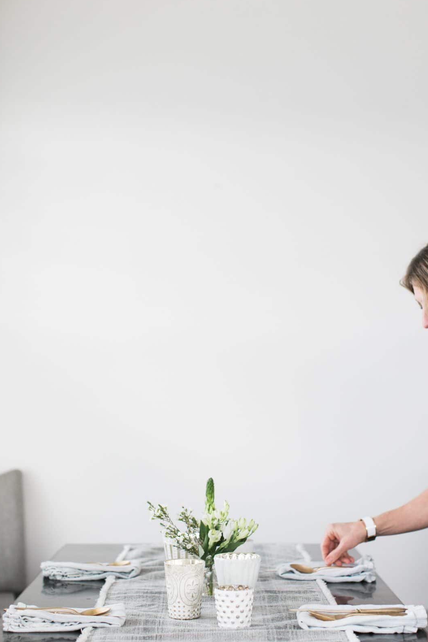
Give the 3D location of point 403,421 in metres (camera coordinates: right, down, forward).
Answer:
(0.74, 0.39, 3.11)

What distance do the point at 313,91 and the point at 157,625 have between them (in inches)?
90.8

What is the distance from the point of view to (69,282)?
10.2 feet

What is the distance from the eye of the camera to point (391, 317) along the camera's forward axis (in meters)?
3.12

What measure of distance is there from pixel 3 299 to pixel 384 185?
1559mm

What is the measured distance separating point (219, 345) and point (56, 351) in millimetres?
638

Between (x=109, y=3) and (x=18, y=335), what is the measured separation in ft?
4.41

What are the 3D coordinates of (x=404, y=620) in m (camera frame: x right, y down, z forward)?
(0.35, 0.54, 1.43)

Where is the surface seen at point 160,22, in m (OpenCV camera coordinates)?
(-0.21, -1.17, 3.18)

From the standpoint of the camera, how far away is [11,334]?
311cm

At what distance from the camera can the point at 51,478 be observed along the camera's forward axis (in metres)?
3.09

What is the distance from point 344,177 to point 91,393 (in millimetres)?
1301

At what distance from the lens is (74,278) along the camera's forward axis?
3.12 meters

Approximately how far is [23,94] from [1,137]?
19cm

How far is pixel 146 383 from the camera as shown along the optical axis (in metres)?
3.11

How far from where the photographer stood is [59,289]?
10.2 feet

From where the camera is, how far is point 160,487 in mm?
3088

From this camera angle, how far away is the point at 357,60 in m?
3.17
